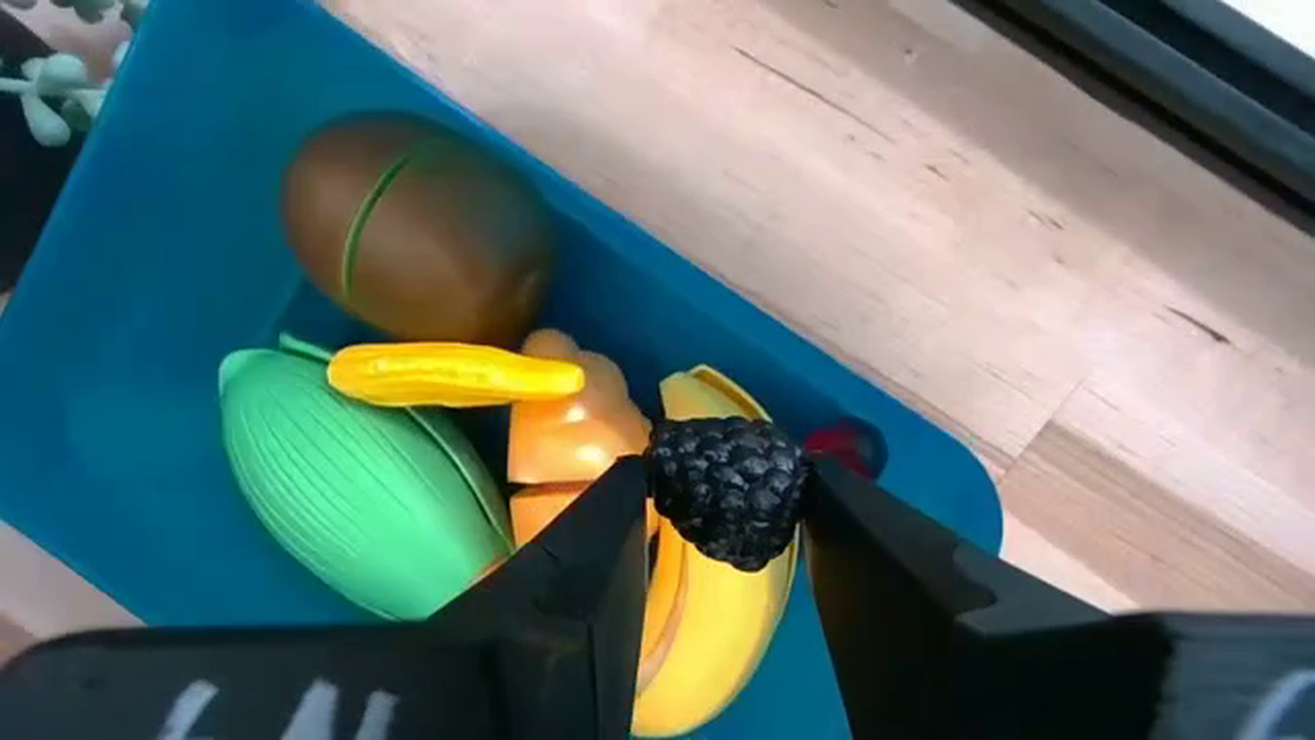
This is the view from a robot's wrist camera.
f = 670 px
Once the picture is given a quarter turn to the right, is the blackberry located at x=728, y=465 positioned lower or higher than the yellow banana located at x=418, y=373? -> Lower
If the photo were mistakenly rotated 180 degrees and then flipped top-to-bottom, which side of centre would the yellow banana be on, left or right? -> Right
